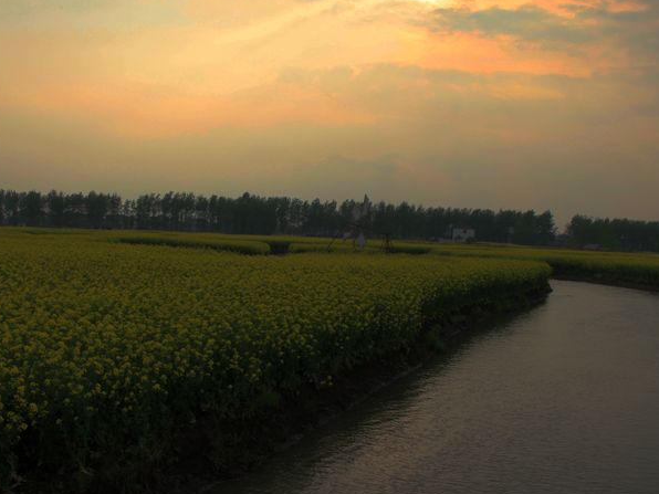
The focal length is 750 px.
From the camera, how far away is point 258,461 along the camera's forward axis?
11613 mm

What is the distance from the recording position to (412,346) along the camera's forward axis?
21694 mm

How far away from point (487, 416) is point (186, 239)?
5069 cm

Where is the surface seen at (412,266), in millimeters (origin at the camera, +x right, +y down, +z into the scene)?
(3843, 938, 34844)

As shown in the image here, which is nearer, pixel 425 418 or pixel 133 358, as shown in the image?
pixel 133 358

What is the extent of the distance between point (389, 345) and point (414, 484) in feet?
28.6

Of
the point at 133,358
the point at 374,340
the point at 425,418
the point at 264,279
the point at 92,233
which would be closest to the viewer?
the point at 133,358

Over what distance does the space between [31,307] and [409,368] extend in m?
10.2

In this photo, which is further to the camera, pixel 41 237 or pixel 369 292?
pixel 41 237

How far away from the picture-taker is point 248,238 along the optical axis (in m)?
79.9

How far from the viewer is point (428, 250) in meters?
70.6

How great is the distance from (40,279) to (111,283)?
2078 mm

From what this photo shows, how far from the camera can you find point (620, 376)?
20.5 metres

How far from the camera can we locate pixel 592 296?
4743cm

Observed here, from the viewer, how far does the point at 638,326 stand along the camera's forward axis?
31934mm

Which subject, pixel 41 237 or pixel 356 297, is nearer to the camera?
pixel 356 297

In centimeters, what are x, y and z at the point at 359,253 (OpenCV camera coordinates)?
(212, 50, 5289)

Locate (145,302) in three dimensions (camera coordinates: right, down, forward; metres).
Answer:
(-3.81, 1.15, 15.51)

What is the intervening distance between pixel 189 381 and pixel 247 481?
1.71 metres

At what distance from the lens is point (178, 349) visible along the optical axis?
11248 mm

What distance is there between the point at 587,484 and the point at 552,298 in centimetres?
3520

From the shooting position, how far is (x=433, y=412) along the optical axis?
51.0ft

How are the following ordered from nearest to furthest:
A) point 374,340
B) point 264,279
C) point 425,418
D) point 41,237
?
1. point 425,418
2. point 374,340
3. point 264,279
4. point 41,237
